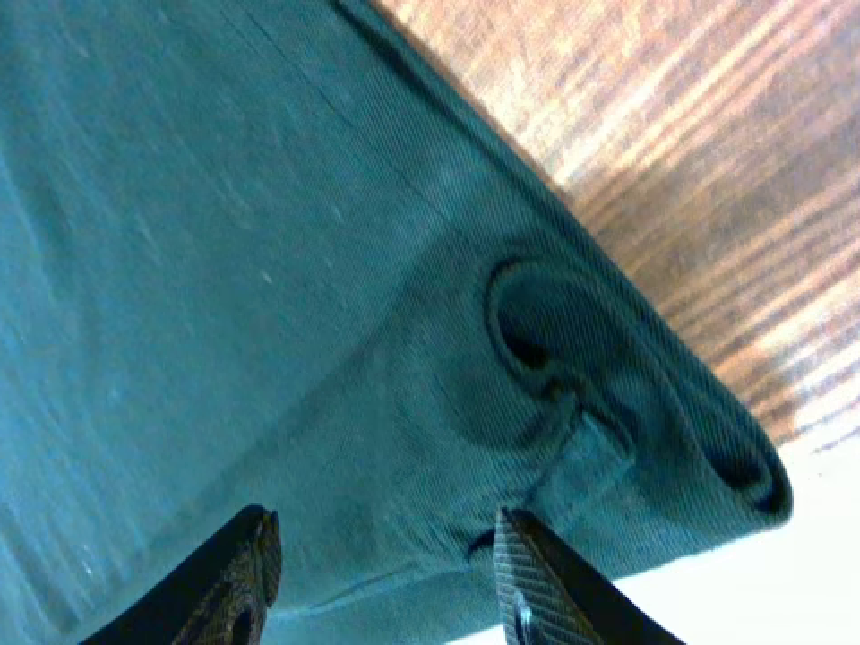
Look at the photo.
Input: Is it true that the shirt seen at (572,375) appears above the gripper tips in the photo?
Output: yes
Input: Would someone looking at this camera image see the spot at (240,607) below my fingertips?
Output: yes
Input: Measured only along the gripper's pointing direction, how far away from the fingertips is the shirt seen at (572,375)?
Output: around 2.8 cm
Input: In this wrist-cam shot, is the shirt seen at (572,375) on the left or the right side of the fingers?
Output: right
